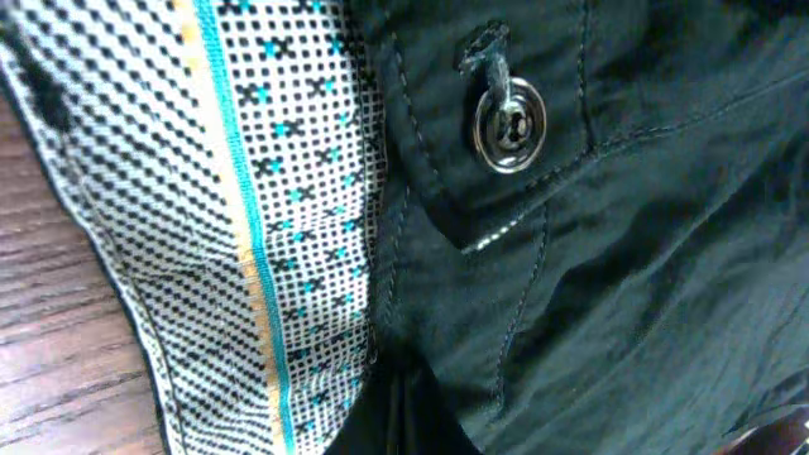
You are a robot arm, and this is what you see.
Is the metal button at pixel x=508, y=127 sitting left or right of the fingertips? right
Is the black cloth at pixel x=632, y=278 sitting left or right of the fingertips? right
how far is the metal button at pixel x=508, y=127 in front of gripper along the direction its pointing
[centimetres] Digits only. 1.3
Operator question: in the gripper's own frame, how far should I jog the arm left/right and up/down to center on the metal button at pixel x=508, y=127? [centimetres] right 2.2; up 5.4
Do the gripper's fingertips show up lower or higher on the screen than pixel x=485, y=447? higher
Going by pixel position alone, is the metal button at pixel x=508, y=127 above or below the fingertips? above
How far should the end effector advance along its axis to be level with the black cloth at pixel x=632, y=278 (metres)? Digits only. 0.040
